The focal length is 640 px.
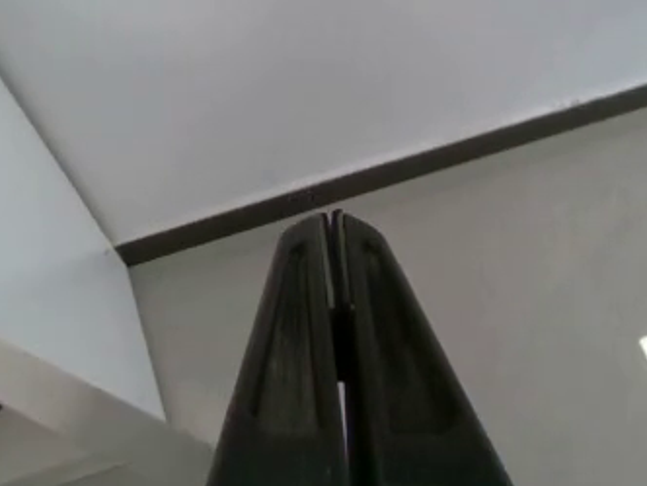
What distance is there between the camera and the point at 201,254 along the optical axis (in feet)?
3.187

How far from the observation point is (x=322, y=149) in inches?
34.05

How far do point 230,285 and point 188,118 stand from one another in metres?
0.311

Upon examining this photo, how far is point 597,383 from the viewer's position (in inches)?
35.10

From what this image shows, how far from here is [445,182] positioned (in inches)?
39.62

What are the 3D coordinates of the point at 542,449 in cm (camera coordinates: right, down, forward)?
(29.1, 27.7, 85.6)

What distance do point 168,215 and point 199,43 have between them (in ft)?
1.031

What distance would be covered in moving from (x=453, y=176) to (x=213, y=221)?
0.377m

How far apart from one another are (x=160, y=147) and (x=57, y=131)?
0.123 meters

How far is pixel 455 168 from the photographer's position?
3.322 ft

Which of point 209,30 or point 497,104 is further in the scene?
point 497,104

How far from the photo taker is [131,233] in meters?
0.891

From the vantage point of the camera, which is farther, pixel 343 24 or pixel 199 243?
pixel 199 243

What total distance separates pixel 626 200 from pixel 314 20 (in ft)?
1.976

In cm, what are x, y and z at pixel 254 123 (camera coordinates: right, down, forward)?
(-8.4, -14.2, 77.0)

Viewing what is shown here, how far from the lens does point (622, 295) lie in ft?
3.084

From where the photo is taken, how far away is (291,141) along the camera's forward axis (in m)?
0.828

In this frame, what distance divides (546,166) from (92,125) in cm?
68.4

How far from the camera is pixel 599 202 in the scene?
3.269 ft

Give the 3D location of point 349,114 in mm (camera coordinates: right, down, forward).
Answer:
(32, -161, 813)
